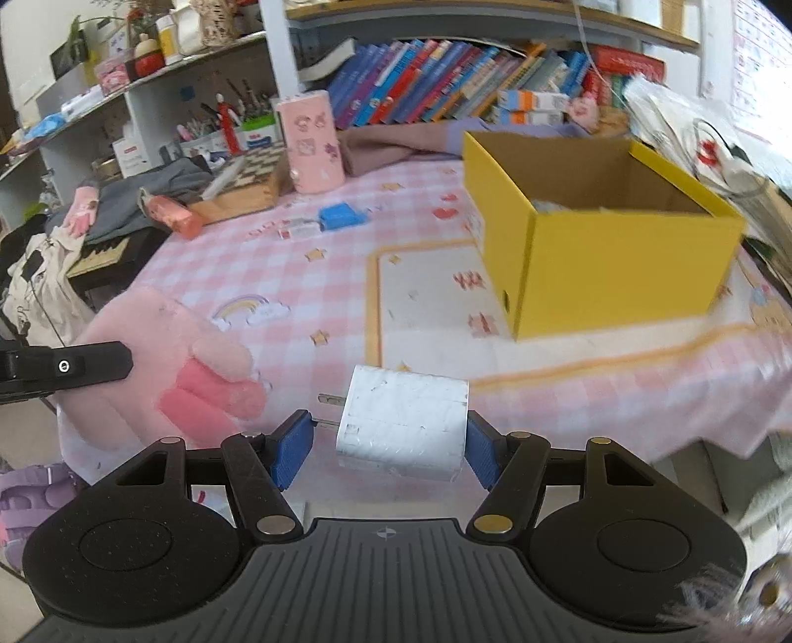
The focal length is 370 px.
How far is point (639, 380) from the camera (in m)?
0.246
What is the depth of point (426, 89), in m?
0.654
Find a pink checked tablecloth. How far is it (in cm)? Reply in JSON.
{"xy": [296, 277], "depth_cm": 39.7}
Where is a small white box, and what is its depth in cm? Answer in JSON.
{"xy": [296, 229], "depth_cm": 46.4}
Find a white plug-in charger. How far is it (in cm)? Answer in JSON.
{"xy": [404, 428], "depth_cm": 12.6}
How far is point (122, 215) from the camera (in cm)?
54.4
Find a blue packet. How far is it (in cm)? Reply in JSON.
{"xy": [341, 217], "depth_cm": 45.1}
